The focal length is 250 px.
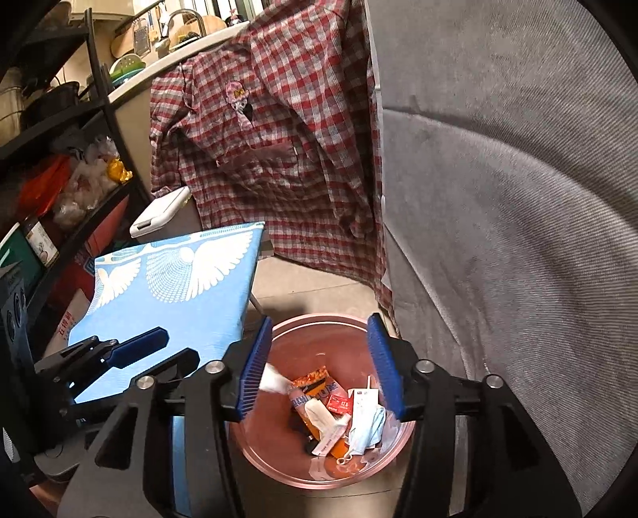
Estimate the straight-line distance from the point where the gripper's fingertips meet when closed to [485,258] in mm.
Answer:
121

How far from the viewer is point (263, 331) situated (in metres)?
0.105

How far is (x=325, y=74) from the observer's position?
30.9 centimetres

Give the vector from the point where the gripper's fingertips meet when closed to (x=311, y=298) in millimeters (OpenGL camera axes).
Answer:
(-26, -77, -628)

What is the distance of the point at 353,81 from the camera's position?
329 millimetres

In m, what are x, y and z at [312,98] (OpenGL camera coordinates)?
(-0.013, 0.289, -0.364)

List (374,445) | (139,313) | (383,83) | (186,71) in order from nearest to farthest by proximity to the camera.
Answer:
1. (383,83)
2. (374,445)
3. (139,313)
4. (186,71)

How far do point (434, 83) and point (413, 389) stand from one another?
0.693ft

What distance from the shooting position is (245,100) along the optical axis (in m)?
0.509

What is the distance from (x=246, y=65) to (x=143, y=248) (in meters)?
0.518

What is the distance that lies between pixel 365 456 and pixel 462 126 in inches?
17.99

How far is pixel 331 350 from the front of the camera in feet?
1.320

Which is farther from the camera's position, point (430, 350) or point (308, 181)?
point (308, 181)

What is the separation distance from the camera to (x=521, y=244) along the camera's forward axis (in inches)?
3.92

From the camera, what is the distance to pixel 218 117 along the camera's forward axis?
585mm

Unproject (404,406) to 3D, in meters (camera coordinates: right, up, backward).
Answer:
(0.026, -0.045, -0.062)

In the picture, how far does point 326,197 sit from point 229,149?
0.339 meters

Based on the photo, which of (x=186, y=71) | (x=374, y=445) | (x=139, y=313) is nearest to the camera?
(x=374, y=445)

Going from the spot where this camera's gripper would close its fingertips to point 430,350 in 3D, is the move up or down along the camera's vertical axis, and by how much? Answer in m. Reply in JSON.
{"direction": "down", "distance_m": 0.075}

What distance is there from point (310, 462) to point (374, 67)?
25.77 inches

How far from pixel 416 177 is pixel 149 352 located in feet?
1.011

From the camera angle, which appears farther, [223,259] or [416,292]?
[223,259]

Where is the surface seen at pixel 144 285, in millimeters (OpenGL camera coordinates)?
(-371, -52, -423)

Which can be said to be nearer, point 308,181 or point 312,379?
point 312,379

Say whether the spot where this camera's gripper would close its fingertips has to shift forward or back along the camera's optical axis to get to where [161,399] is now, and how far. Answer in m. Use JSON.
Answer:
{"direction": "back", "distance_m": 0.068}

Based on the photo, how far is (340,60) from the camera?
0.945 feet

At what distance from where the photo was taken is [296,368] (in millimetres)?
411
